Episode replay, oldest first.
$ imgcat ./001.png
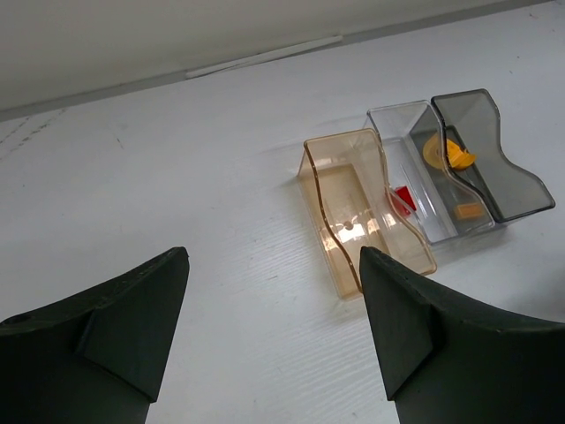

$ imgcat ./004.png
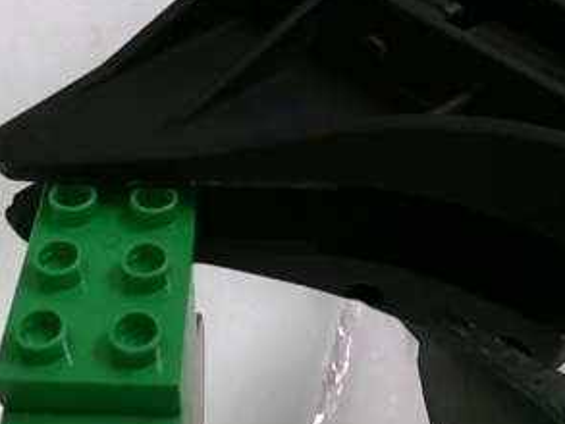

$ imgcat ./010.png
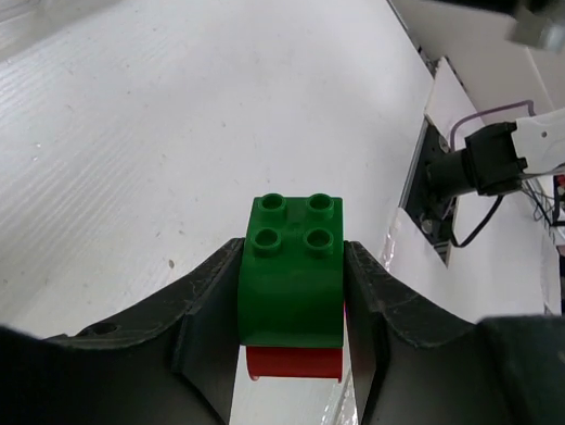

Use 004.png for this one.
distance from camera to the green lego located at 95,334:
12.1 cm
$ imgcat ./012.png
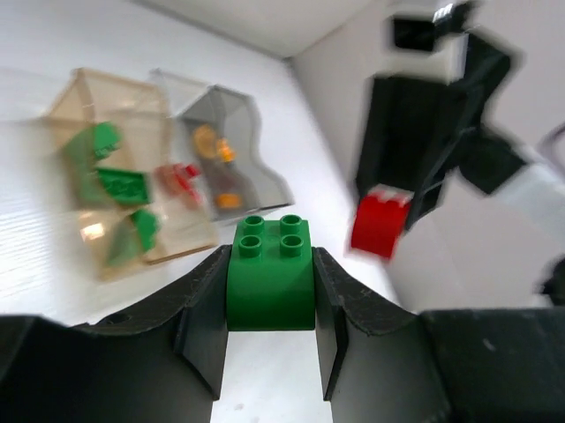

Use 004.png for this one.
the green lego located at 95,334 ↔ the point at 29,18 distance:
32.0 cm
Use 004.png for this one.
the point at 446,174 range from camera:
13.8 cm
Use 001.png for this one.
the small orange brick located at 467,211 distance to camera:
39.8 cm
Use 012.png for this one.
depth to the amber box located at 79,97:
26.7 cm
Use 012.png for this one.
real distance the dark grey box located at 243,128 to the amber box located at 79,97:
23.3 cm
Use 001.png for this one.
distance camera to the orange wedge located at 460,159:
42.3 cm
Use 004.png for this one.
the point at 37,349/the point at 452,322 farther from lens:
the point at 452,322
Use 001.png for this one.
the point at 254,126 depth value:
42.2 cm
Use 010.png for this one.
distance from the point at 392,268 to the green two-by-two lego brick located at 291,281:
39.1 cm
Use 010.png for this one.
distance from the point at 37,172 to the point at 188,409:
22.8 cm
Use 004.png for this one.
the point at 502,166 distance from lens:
13.5 cm
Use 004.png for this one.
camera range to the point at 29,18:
39.7 cm
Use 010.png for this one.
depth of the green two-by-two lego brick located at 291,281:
12.5 cm
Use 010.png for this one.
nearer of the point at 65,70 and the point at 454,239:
the point at 65,70
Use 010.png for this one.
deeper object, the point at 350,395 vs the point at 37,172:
the point at 350,395
